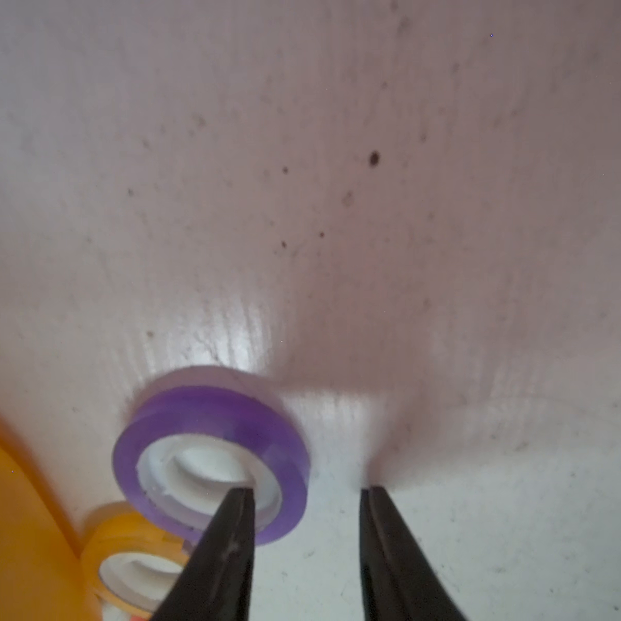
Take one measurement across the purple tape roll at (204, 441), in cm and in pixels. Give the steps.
Actual span: about 5.4 cm
Opposite edges: (112, 459), (309, 469)
Apparent span = sqrt((309 - 112)^2 + (469 - 459)^2) = 197 px
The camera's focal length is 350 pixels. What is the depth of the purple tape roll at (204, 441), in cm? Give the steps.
Depth = focal length * actual span / apparent span = 350 * 5.4 / 197 = 9.6 cm
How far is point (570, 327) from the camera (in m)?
0.072
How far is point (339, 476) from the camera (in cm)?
10.0
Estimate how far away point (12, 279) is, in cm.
7.9
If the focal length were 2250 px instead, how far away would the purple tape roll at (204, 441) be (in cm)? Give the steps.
Depth = focal length * actual span / apparent span = 2250 * 5.4 / 197 = 61.7 cm
